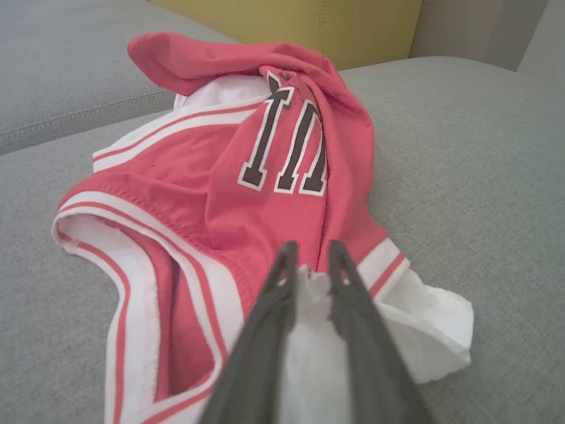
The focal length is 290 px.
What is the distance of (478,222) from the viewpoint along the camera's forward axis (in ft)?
0.601

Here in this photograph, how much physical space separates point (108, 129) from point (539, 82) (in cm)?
58.4

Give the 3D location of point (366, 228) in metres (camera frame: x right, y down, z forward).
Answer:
(0.044, 0.009, 0.145)

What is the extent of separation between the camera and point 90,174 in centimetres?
23.4

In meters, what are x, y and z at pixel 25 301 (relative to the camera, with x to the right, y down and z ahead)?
(-0.133, 0.046, 0.154)

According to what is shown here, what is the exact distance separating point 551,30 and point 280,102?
0.894 m

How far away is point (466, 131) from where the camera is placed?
270 mm

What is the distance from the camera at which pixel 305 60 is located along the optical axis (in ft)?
0.723

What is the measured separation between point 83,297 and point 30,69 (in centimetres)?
52.4

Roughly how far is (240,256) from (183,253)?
0.029 meters

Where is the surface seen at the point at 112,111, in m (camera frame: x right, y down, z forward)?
(-0.251, -0.150, 0.454)

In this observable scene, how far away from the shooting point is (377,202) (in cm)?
19.6

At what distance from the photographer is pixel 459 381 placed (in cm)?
12.1

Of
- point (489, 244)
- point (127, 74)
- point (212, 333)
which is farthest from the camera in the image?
point (127, 74)

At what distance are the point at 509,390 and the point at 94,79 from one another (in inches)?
23.69

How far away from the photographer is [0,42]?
2.059 ft

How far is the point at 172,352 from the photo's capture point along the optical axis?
0.118m

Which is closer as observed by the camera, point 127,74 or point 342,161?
point 342,161

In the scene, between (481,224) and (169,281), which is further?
(481,224)

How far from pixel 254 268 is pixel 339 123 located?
0.358 feet

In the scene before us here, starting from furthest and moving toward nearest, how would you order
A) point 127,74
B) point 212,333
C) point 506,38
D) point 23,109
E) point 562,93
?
1. point 506,38
2. point 127,74
3. point 23,109
4. point 562,93
5. point 212,333

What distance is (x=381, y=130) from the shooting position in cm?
26.7
